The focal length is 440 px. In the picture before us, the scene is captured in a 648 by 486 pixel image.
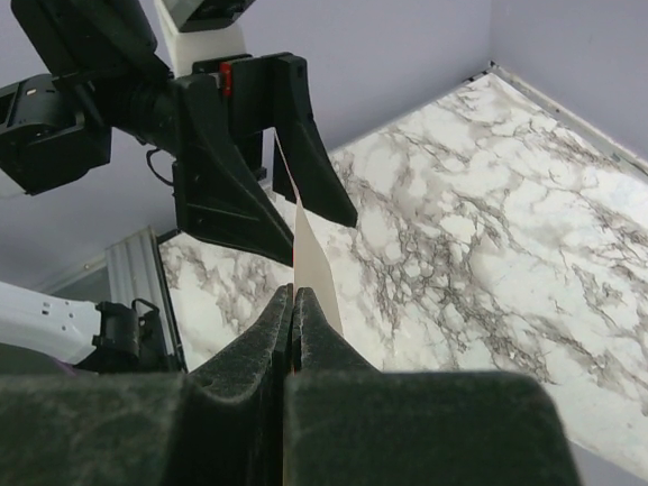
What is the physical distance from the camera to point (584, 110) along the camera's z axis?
71.1cm

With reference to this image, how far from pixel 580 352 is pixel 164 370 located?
0.552m

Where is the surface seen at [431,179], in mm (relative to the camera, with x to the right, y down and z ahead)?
(177, -105, 727)

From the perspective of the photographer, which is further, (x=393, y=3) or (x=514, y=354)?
(x=393, y=3)

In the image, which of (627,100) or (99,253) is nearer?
(627,100)

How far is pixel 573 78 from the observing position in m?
0.702

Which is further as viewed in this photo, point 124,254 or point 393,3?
point 124,254

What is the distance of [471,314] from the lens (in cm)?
58.3

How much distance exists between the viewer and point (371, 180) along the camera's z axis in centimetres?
76.0

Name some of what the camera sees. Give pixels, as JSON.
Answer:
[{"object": "sheet", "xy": [315, 274]}]

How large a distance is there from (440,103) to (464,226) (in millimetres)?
286

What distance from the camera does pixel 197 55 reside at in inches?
10.23

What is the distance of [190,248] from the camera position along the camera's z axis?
78.2 centimetres

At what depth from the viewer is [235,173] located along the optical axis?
0.251 m

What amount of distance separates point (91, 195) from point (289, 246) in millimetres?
619

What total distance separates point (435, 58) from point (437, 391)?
890mm

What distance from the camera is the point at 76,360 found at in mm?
525

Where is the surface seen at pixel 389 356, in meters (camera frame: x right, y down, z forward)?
(0.085, 0.149, 0.580)
